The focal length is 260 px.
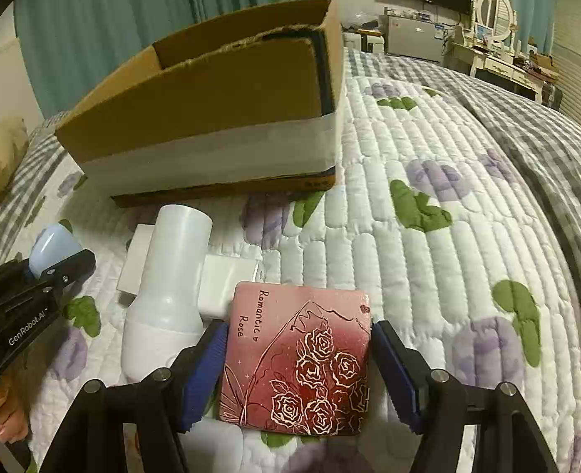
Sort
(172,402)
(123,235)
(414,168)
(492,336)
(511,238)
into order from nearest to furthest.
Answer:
(172,402)
(492,336)
(511,238)
(414,168)
(123,235)

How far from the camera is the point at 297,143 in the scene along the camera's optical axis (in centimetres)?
13.8

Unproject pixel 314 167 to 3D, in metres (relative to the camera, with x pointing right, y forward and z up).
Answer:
(0.014, 0.154, 0.043)

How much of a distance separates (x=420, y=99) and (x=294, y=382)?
29.2 centimetres

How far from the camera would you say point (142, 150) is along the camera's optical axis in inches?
5.57

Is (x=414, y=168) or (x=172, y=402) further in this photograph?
(x=414, y=168)

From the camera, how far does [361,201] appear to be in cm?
15.7

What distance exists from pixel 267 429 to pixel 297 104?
0.151 meters

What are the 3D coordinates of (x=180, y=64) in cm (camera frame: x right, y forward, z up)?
(-5.4, 9.7, 8.5)

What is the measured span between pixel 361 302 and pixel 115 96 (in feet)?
0.568

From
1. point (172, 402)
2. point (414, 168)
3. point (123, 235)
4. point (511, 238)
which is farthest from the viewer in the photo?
point (123, 235)

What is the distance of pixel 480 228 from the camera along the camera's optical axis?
0.402 ft

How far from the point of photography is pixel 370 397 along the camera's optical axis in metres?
0.093

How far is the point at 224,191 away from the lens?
0.597 feet

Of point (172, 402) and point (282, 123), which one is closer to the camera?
point (172, 402)

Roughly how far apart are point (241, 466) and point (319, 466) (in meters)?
0.038

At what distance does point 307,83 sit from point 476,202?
0.126 meters

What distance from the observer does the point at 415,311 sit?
0.109 m

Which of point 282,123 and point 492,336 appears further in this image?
point 282,123

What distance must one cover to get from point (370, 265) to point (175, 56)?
31.7 cm

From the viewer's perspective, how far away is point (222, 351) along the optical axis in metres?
0.097

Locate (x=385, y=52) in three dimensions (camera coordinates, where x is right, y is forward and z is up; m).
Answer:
(0.599, 1.281, 1.224)

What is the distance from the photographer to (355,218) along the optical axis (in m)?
0.151
